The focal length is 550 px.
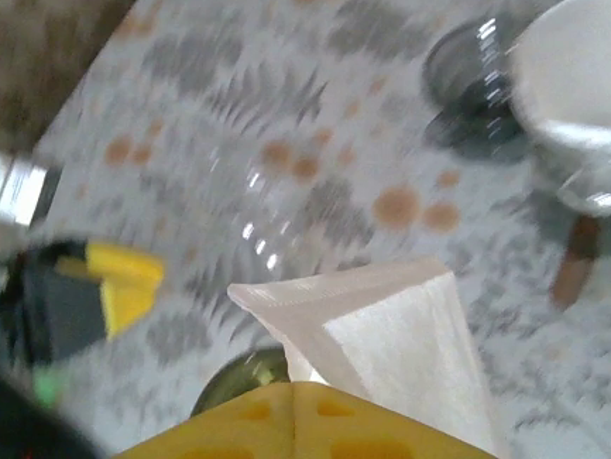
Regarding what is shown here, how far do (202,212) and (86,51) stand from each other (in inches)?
16.68

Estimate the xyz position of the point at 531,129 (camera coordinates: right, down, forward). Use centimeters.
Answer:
(12.3, -5.5, 30.2)

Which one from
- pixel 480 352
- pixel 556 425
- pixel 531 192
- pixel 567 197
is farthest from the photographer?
pixel 531 192

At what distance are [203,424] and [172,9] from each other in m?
0.768

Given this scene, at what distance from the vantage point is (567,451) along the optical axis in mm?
390

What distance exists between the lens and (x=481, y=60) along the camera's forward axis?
1.526 ft

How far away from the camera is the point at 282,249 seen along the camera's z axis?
531 millimetres

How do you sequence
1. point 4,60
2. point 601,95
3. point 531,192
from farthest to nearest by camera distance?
point 4,60
point 531,192
point 601,95

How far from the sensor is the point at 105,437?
0.517m

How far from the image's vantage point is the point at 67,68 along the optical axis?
807 millimetres

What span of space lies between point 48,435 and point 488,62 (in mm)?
527

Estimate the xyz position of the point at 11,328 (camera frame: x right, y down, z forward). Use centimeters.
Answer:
(-17.9, 6.0, 33.1)

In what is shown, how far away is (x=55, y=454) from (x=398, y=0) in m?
0.582

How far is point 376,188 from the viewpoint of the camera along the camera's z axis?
523 millimetres

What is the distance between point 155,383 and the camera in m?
0.520

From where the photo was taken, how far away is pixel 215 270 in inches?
21.58

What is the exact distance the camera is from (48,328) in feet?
1.067

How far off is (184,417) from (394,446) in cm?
46.2

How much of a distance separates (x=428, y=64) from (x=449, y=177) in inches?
4.10

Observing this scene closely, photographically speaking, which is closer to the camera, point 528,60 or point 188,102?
point 528,60

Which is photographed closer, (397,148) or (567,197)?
(567,197)

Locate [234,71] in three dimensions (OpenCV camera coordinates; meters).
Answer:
(-0.085, -0.190, 0.652)

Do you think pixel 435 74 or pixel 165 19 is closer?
pixel 435 74
